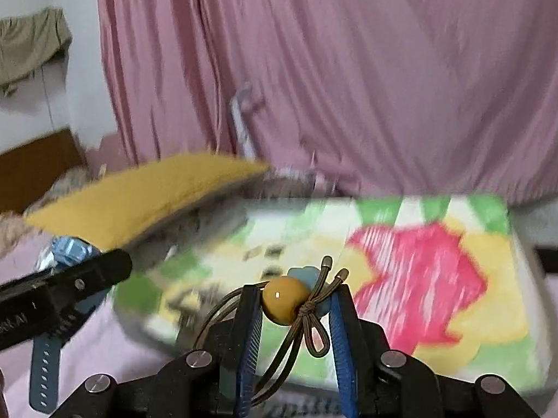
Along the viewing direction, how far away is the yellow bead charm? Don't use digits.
four inches

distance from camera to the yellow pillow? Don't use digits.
twenty-five inches

